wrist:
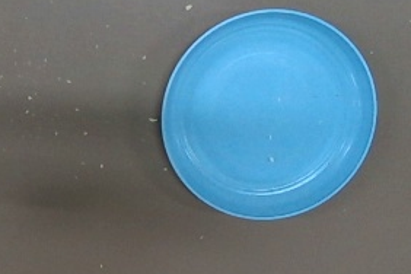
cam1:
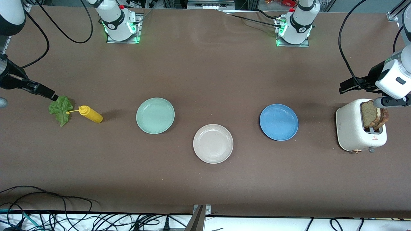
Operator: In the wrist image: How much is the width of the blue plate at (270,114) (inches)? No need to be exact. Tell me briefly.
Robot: roughly 8in
